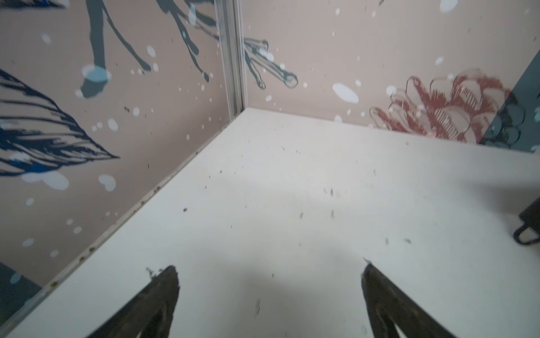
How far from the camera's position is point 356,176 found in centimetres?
29.7

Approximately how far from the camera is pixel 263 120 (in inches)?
17.30

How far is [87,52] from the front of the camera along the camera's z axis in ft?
0.73

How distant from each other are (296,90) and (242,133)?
0.18 metres

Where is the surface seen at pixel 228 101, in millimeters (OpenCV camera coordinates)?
(-108, -160, 511)

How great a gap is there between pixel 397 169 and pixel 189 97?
0.40 metres

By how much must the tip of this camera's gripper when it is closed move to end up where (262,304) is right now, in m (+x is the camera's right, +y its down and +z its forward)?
(-0.005, 0.067, 0.076)

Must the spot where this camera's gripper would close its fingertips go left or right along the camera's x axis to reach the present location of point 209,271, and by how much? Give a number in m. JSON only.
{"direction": "left", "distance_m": 0.059}

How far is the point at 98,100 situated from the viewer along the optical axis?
241mm

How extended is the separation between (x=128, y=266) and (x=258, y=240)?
0.447 feet

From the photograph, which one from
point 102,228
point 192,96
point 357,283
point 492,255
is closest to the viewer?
point 357,283

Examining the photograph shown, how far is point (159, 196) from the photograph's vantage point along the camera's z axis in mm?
268

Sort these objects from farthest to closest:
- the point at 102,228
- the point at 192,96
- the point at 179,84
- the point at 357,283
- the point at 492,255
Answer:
the point at 192,96, the point at 179,84, the point at 102,228, the point at 492,255, the point at 357,283

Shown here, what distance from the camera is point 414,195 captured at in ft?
0.88

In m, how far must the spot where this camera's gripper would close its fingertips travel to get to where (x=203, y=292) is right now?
0.12

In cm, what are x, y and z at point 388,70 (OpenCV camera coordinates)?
(24.5, -18.1, 38.9)

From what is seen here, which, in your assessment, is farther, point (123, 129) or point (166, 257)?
point (123, 129)

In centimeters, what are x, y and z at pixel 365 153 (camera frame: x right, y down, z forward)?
(17.4, -1.9, 34.3)

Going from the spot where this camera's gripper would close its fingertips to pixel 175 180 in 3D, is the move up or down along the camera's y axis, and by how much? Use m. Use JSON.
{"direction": "up", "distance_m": 0.029}

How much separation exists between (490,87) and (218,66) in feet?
1.78

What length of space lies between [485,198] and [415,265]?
0.17 m

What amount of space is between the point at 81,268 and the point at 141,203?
5.30 inches

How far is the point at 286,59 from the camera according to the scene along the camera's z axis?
444mm

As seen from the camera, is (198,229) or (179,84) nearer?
(198,229)

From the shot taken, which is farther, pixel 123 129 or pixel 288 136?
pixel 288 136

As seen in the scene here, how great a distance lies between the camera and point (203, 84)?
411mm

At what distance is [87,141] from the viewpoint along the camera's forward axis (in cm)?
23.9
